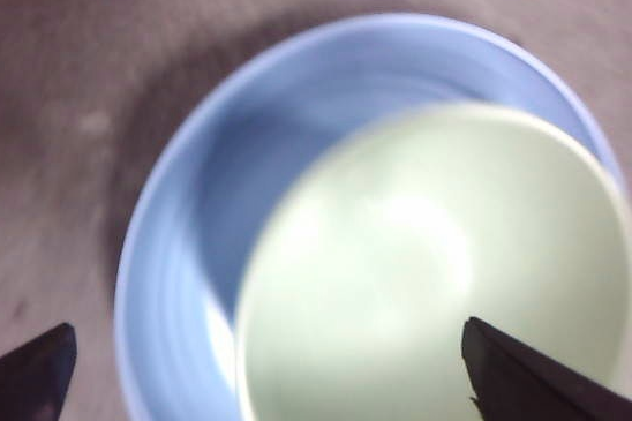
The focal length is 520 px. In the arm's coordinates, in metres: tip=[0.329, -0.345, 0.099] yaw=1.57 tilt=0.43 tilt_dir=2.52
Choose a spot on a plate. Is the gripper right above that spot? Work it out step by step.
Plate: at (182, 277)
Spot straight below the gripper: (250, 311)
Error right in the picture ≈ -0.016 m
Error up in the picture ≈ 0.005 m
Picture right, in the arm's axes = (cos(yaw), sin(yaw)) = (cos(1.57), sin(1.57)) = (0.001, 1.000)
Picture up, in the arm's axes = (-sin(yaw), cos(yaw)) = (-1.000, 0.001)
Move = error right × picture right + error up × picture up = -0.016 × (0.001, 1.000) + 0.005 × (-1.000, 0.001) = (-0.005, -0.016) m
Goal = tip + move = (0.329, -0.345) + (-0.005, -0.016) = (0.324, -0.361) m
Distance to move = √((-0.005)² + (-0.016)²) = 0.017 m
Lined up (within 0.02 m)? 0.017 < 0.02, so yes
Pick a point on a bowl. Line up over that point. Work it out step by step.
Bowl: at (423, 301)
Spot straight below the gripper: (250, 311)
Error right in the picture ≈ 0.080 m
Error up in the picture ≈ -0.009 m
Picture right, in the arm's axes = (cos(yaw), sin(yaw)) = (cos(1.57), sin(1.57)) = (0.001, 1.000)
Picture up, in the arm's axes = (-sin(yaw), cos(yaw)) = (-1.000, 0.001)
Move = error right × picture right + error up × picture up = 0.080 × (0.001, 1.000) + (-0.009) × (-1.000, 0.001) = (0.009, 0.080) m
Goal = tip + move = (0.329, -0.345) + (0.009, 0.080) = (0.338, -0.265) m
Distance to move = √(0.009² + 0.080²) = 0.081 m
Lined up before the move (within 0.02 m)? 0.081 ≥ 0.02, so no
